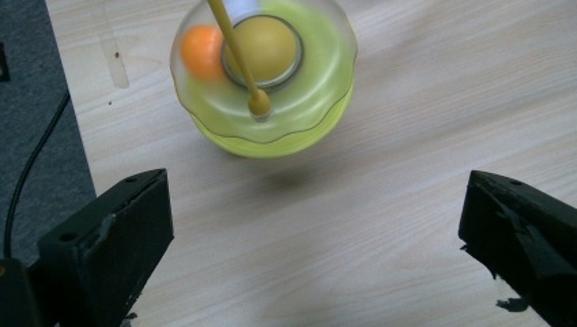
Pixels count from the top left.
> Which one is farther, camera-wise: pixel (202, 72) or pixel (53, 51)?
pixel (53, 51)
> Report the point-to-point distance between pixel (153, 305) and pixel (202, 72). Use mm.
136 millimeters
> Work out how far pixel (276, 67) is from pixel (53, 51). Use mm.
1024 millimeters
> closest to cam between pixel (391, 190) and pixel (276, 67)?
pixel (276, 67)
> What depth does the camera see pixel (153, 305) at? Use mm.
171 millimeters
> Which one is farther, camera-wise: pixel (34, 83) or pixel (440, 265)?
pixel (34, 83)
